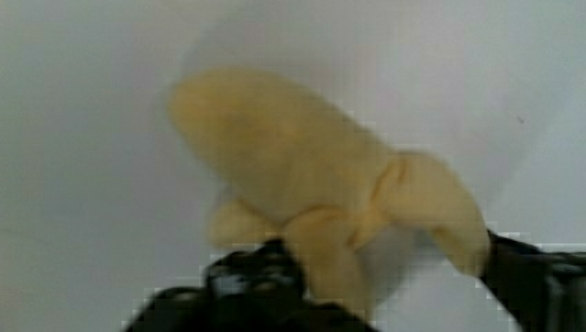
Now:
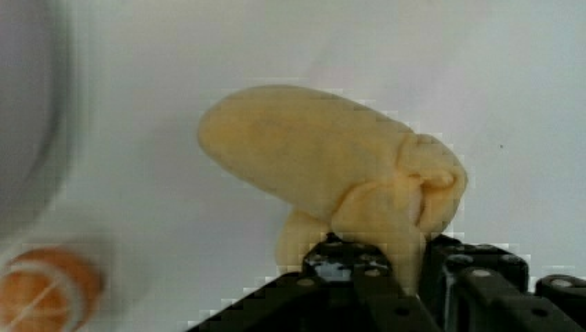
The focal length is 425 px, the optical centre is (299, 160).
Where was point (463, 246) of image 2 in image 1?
on the gripper
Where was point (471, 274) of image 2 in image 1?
on the gripper
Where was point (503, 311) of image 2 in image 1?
on the gripper
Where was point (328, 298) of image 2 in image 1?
on the gripper
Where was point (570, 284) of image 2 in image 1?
on the gripper
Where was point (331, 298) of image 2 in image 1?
on the gripper
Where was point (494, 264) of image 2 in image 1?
on the gripper
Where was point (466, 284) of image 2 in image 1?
on the gripper
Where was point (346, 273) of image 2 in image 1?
on the gripper
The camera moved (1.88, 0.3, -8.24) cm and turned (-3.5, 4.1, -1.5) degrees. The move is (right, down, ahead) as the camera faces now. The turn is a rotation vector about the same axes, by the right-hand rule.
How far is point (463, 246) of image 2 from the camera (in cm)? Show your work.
In image 1: it moves with the camera, so can't triangulate
Estimated depth ≈ 13.7 cm
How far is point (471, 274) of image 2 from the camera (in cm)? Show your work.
In image 1: it moves with the camera, so can't triangulate
Estimated depth ≈ 11.9 cm
